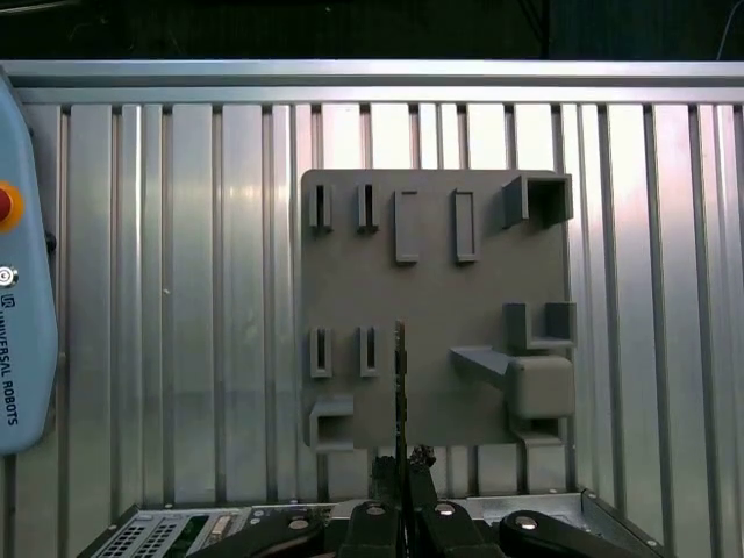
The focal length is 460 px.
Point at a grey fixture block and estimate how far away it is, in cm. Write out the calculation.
Position in the image: (556, 334)
Edges: (505, 326), (574, 326)
Span in the image = 574 - 505 = 69 px
Actual span ≈ 5.0 cm
Distance = focal length * actual span / span in the image = 460 * 5.0 / 69 = 33.3 cm
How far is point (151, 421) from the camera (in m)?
0.352
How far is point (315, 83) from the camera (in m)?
0.373
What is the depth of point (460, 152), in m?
0.375
